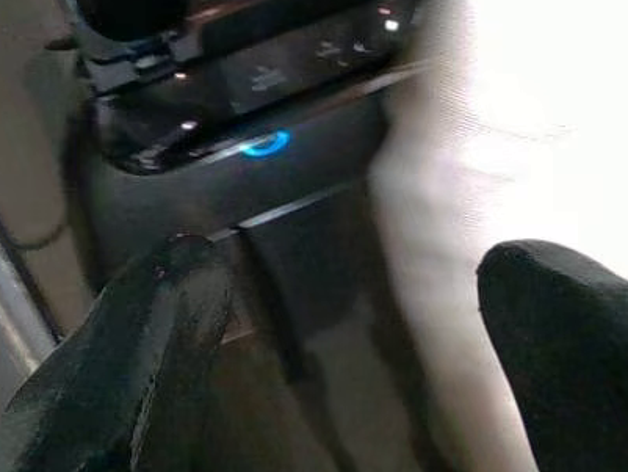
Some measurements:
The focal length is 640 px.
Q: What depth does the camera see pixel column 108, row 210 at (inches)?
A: 16.2 inches.
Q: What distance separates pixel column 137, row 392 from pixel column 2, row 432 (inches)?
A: 0.5 inches.
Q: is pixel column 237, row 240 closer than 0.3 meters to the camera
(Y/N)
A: N.
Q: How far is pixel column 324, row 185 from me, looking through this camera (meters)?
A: 0.429 meters.
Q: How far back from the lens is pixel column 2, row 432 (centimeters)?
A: 6.3 centimeters.
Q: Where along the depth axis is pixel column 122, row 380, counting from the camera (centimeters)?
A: 6.6 centimeters.
